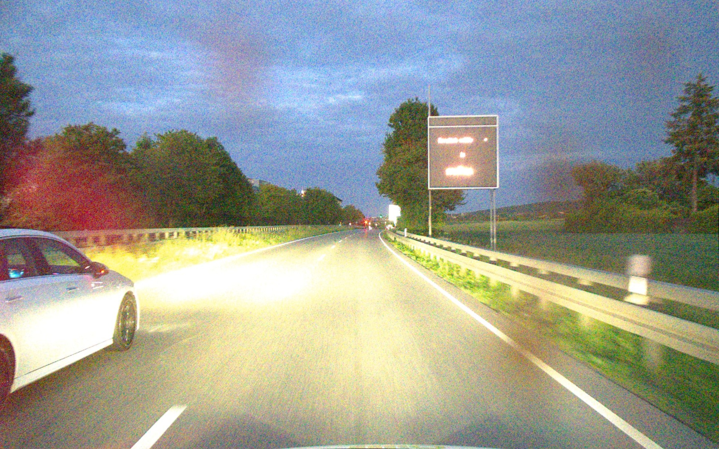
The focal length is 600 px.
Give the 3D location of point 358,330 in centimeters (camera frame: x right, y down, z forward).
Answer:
(-10, 150, 874)

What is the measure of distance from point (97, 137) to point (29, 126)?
1612 cm

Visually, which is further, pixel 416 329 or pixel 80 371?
pixel 416 329

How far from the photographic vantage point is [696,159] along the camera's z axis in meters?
63.1

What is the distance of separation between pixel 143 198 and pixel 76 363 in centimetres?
5960

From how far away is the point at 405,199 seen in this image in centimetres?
6591

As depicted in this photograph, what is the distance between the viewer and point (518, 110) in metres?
30.8

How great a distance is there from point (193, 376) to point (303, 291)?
7.44 m

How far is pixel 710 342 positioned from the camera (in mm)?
5489

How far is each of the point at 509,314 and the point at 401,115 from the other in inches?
1907

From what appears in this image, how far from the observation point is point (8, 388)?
4.65 m

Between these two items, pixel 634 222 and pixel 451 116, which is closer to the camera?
pixel 451 116

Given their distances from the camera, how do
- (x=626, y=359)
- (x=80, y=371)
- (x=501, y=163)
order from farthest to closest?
(x=501, y=163) → (x=626, y=359) → (x=80, y=371)

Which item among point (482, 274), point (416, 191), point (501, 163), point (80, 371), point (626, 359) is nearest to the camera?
point (80, 371)

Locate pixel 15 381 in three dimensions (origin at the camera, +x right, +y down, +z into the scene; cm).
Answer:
(-271, 119, 468)

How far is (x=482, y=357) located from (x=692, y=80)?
66884 millimetres

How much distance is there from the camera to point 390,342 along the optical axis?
25.4 ft

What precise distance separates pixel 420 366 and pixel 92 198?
48162mm

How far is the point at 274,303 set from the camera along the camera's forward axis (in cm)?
1149

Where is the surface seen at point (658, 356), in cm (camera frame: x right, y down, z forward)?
(342, 151, 705)

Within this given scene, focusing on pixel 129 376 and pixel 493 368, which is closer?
pixel 129 376

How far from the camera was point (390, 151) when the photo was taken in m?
58.8

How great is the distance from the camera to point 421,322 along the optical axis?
9.50 meters
